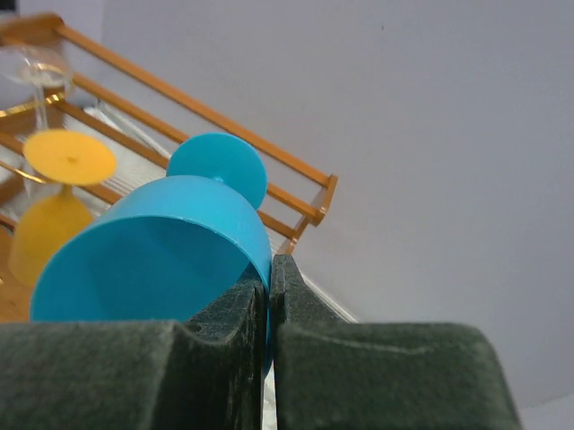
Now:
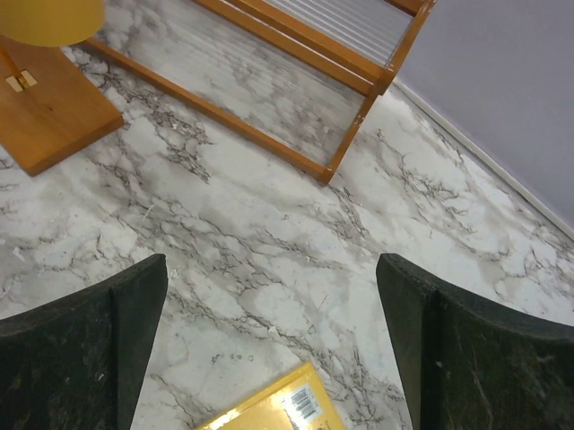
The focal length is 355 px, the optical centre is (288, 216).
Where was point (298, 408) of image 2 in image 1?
out of view
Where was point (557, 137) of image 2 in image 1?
[385, 305]
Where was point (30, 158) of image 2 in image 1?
out of view
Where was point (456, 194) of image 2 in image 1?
hidden
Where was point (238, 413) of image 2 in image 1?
out of view
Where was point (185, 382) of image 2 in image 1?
out of view
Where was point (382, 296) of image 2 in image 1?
on the gripper
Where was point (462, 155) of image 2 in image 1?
hidden
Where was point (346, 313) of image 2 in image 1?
out of view
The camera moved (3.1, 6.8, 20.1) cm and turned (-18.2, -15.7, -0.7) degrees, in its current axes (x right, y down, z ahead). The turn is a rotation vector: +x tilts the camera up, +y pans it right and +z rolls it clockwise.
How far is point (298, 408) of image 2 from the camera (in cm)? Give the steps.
In image 1: out of view, so can't triangulate
Depth ≈ 34.5 cm
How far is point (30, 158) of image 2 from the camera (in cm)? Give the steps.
In image 1: out of view, so can't triangulate
Depth ≈ 37.8 cm
